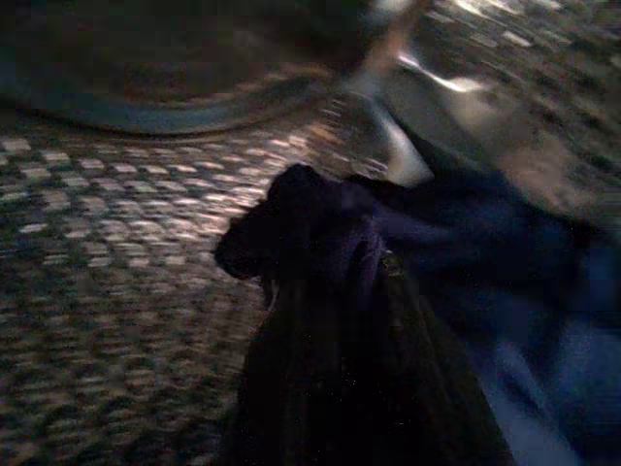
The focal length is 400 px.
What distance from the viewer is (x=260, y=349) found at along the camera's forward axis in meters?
0.07

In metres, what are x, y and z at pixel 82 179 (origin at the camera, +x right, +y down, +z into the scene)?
(-0.206, -0.049, 0.351)

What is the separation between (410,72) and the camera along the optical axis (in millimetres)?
396

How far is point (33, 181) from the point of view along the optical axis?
326mm

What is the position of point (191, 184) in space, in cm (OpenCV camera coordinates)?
(-12.2, -4.9, 39.5)

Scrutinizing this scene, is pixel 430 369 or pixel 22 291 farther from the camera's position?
pixel 22 291

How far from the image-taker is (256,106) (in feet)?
1.40

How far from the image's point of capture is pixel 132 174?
0.38m

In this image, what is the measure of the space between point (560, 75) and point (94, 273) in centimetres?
38.2

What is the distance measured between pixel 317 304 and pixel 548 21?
31.9 cm

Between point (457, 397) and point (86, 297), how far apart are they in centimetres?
30.6

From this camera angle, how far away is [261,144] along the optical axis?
43.8 centimetres

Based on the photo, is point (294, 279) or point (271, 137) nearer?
point (294, 279)

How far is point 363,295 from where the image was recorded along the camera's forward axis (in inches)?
3.07

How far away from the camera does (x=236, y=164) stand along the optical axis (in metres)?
0.42

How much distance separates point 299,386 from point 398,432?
0.063 feet

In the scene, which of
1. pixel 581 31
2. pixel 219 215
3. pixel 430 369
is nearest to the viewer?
pixel 430 369

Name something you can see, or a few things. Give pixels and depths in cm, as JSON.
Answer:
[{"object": "dark cloth", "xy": [330, 263], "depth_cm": 8.1}, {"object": "perforated drum wall", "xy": [108, 223], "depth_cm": 33.8}]
